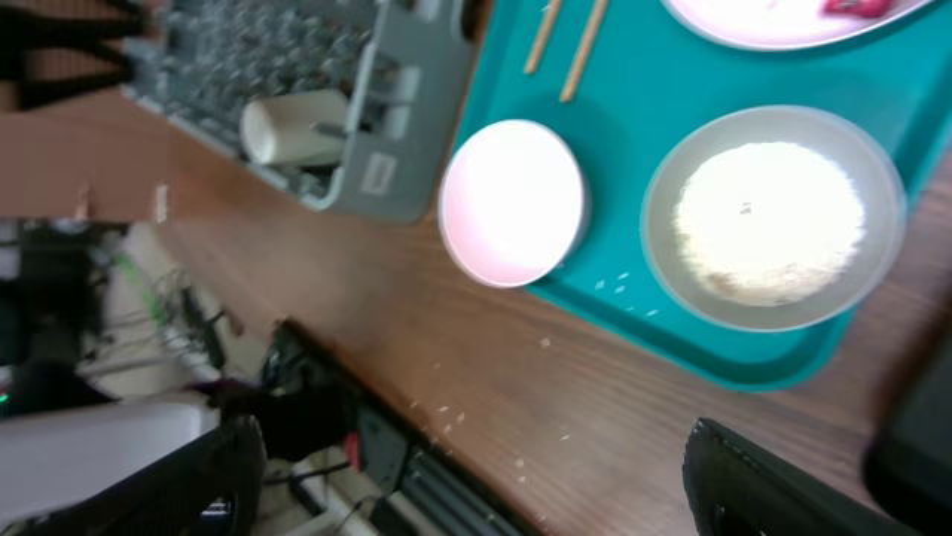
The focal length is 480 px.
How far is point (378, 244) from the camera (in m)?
0.503
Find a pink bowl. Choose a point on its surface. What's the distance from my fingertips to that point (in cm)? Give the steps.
Where the fingertips would meet: pixel (470, 443), depth ≈ 9.5 cm
Pink bowl: pixel (513, 185), depth ≈ 36.7 cm
Forward = object depth - fingertip depth = 36.7 - 9.5 = 27.2 cm
Right of the fingertips ≈ 3.2 cm
Down from the fingertips ≈ -9.6 cm
Distance = sqrt(forward^2 + right^2 + down^2) = sqrt(27.2^2 + 3.2^2 + (-9.6)^2) = 29.0 cm
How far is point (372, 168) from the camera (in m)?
0.395
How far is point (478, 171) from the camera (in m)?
0.376
